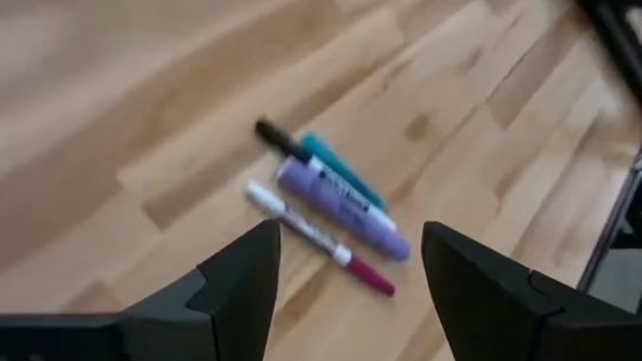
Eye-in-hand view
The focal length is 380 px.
- Which object, point 255,310 or point 108,153, has more distance to the camera?
A. point 255,310 B. point 108,153
- B. point 108,153
- the depth at point 212,173?
A. 25.6 centimeters B. 47.6 centimeters
- A. 25.6 centimeters
- Based on this photo, what's the distance between point 90,105 and point 212,173?
A. 5.7 centimeters B. 12.2 centimeters C. 18.0 centimeters D. 8.3 centimeters
- D. 8.3 centimeters
- Which is closer to the camera if you compare point 90,105 and point 270,280?
A. point 90,105 B. point 270,280
- B. point 270,280
- Point 325,146 — depth?
A. 15.0 centimeters B. 57.9 centimeters C. 29.5 centimeters
- C. 29.5 centimeters
- How far do you reckon point 202,78 is from point 325,146?
A. 14.8 centimeters B. 10.2 centimeters C. 7.1 centimeters
- B. 10.2 centimeters
- How far do you reckon point 255,310 is from point 108,153?
A. 41.2 centimeters B. 4.2 centimeters C. 19.2 centimeters D. 9.0 centimeters
- C. 19.2 centimeters
- What's the z-distance of point 202,78 from the camera?
A. 42.5 centimeters B. 26.4 centimeters
- B. 26.4 centimeters
